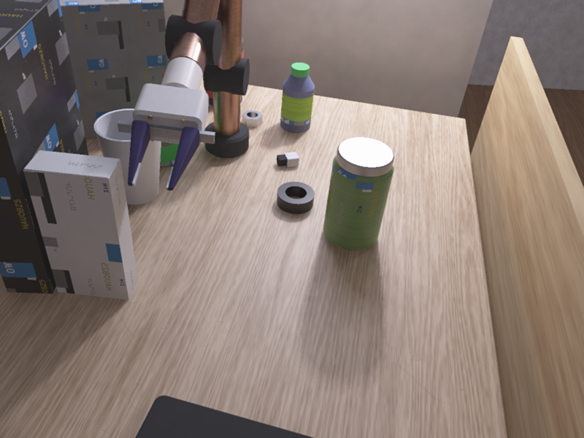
What's the z-distance of the jar at pixel x=358, y=193 from the camera in centimetres? Digits only.
Answer:
66.3
the spot at x=144, y=158 vs the bottle at pixel x=297, y=100, which is further away
Answer:
bottle at pixel x=297, y=100
Which sits closer to the camera, the spot at x=277, y=111 or the spot at x=11, y=220, in this frame?
Answer:
spot at x=11, y=220
How much distance separates the camera from the spot at x=436, y=150 in centimetres? Digits only.
Answer:
95.0
